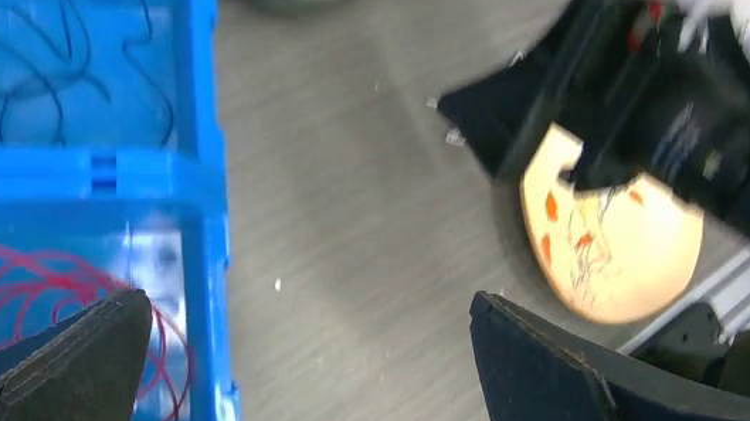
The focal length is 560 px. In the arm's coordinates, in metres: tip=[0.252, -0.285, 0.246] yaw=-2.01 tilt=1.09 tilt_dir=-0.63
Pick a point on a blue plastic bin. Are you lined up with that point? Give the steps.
Blue plastic bin: pixel (41, 112)
Going straight down, the gripper lands at: (205, 321)
Gap right in the picture ≈ -0.099 m
Gap up in the picture ≈ 0.128 m
Picture right, in the arm's axes = (cos(yaw), sin(yaw)) = (cos(-2.01), sin(-2.01)) = (-0.425, -0.905)
Picture up, in the arm's axes = (-sin(yaw), cos(yaw)) = (0.905, -0.425)
Move = gap right × picture right + gap up × picture up = -0.099 × (-0.425, -0.905) + 0.128 × (0.905, -0.425) = (0.158, 0.035) m
Target = tip + move = (0.252, -0.285) + (0.158, 0.035) = (0.410, -0.250) m
Distance to move = √(0.158² + 0.035²) = 0.162 m
Lined up (within 0.02 m)? 0.162 ≥ 0.02, so no
